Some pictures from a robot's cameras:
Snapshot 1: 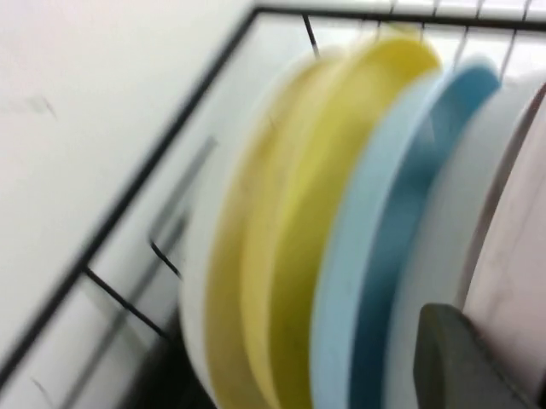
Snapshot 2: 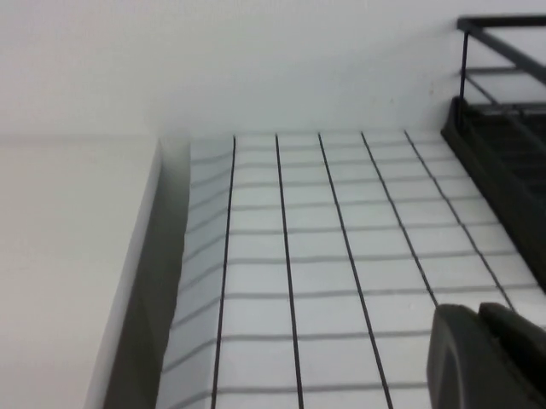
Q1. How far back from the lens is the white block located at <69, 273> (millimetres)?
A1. 425mm

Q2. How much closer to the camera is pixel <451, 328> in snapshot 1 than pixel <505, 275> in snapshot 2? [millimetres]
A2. 331mm

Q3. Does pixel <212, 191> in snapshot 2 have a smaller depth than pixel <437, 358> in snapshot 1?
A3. no

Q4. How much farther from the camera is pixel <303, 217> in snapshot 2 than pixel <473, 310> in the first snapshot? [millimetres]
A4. 391mm

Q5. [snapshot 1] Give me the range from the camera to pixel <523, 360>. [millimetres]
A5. 99mm

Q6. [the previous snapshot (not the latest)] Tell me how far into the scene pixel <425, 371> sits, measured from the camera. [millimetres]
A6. 109mm

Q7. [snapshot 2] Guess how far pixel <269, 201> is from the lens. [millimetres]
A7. 522mm

